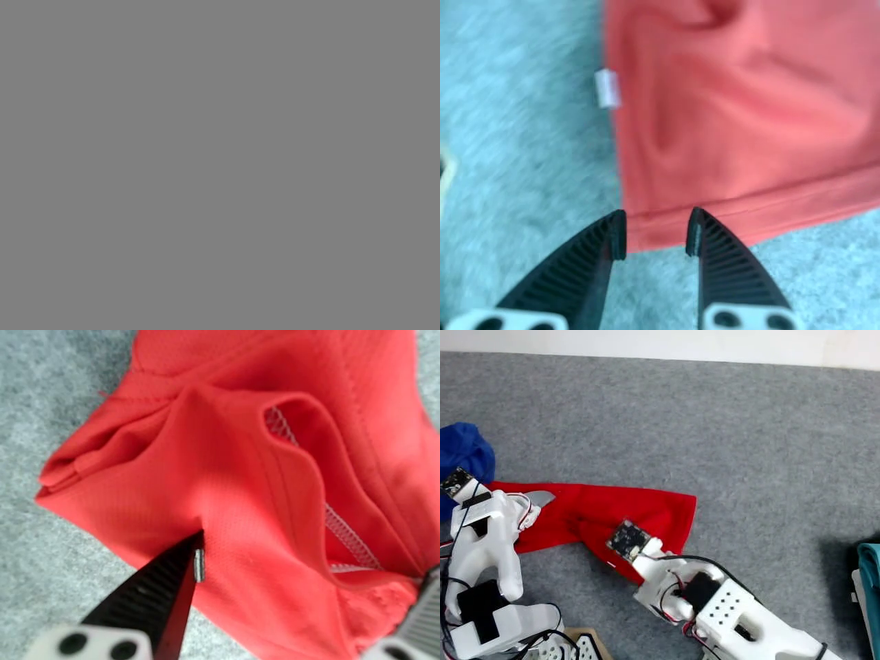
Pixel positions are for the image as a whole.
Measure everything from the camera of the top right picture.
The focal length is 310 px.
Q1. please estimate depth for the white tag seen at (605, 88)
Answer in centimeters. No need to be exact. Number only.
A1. 15

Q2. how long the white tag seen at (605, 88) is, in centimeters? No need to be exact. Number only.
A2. 2

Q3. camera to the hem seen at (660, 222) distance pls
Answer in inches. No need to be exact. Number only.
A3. 6

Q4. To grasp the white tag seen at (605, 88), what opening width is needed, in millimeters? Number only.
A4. 11

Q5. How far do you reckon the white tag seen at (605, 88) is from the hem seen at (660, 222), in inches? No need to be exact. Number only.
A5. 3

